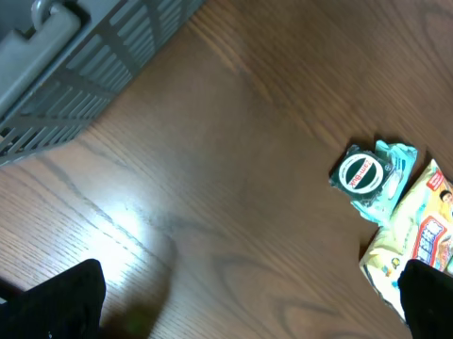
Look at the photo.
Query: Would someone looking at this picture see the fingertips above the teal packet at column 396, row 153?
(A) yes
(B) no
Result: (B)
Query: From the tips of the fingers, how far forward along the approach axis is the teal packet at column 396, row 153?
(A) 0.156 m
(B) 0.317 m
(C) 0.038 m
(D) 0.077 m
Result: (B)
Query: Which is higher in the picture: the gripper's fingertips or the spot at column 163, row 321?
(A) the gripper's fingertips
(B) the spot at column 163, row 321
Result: (A)
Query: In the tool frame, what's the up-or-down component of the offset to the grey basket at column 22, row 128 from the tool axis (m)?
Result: Up by 0.011 m.
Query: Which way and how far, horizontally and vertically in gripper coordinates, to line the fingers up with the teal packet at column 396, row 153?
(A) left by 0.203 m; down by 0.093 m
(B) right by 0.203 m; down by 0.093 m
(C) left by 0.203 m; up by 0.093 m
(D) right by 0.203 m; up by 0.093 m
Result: (B)
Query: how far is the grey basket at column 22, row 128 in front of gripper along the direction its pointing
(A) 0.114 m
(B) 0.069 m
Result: (A)
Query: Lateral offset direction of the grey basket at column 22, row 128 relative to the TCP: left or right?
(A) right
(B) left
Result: (B)
